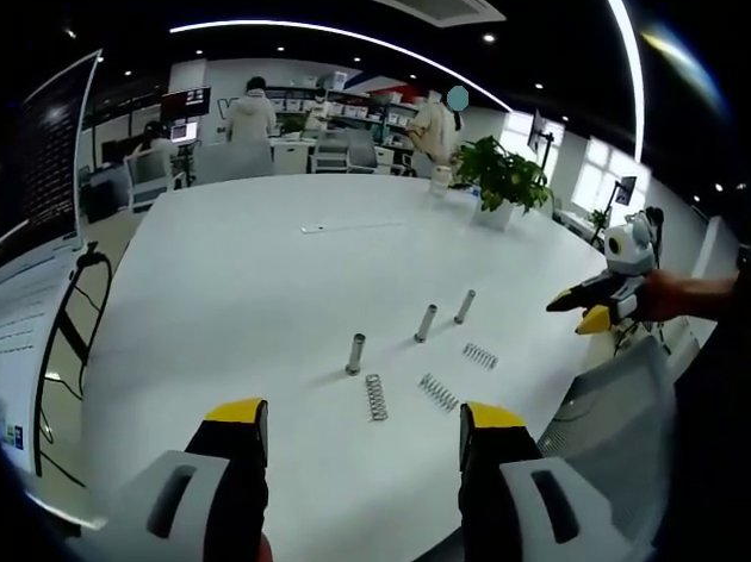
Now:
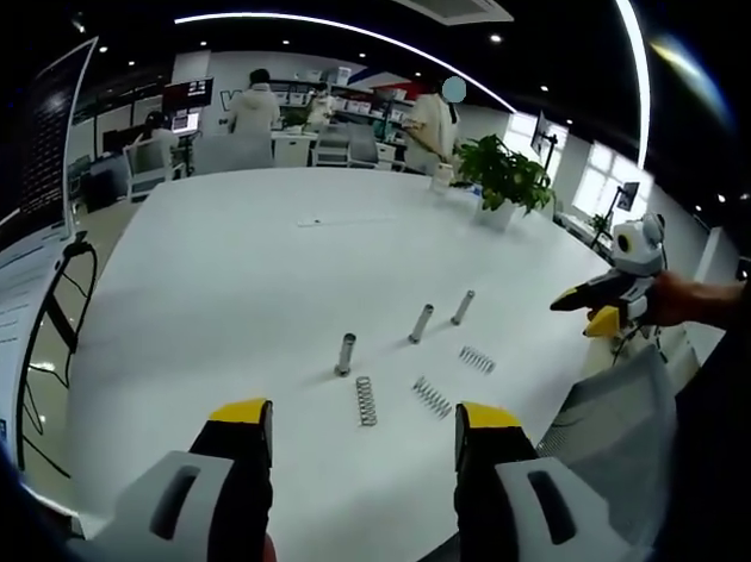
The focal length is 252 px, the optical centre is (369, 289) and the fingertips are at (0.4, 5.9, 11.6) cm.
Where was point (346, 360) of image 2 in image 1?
[356, 359]
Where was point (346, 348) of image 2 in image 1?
[356, 347]
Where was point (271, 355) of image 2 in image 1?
[281, 358]
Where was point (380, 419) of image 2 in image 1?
[390, 414]
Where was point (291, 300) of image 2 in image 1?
[299, 305]
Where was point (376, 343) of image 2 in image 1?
[383, 342]
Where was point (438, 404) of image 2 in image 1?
[444, 398]
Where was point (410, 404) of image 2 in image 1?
[417, 399]
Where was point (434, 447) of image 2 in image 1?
[440, 443]
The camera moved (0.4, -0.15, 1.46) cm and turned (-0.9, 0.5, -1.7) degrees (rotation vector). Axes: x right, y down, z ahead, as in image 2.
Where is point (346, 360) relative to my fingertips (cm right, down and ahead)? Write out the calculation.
Match in image 1: (356, 359)
Lens distortion: small
Corrected for the turn = (356, 359) rotated by (0.9, -0.5, 1.7) degrees = (352, 354)
Disparity in x = 352 − 346 = 6 px, too small to triangulate
Depth ≈ 24.5 cm
Right of the camera ≈ -2.3 cm
Down from the camera ≈ 7.1 cm
From the fingertips = (right, down, depth) − fingertips = (-2.3, 7.1, 24.5) − (0.4, 5.9, 11.6) = (-2.7, 1.2, 12.9) cm
Between the fingers? no
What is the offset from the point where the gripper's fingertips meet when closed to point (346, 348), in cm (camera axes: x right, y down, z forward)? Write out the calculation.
Match in image 1: (356, 347)
Lens distortion: small
Corrected for the turn = (356, 347) rotated by (0.9, -0.5, 1.7) degrees = (352, 342)
Disparity in x = 352 − 346 = 6 px, too small to triangulate
Depth ≈ 23.4 cm
Right of the camera = (x − centre x) × depth / focal length = (346 − 369) × 23.4 / 252 = -2.1 cm
Down from the camera = (y − centre y) × depth / focal length = (348 − 289) × 23.4 / 252 = 5.5 cm
From the fingertips = (right, down, depth) − fingertips = (-2.1, 5.5, 23.4) − (0.4, 5.9, 11.6) = (-2.5, -0.4, 11.8) cm
Between the fingers? no
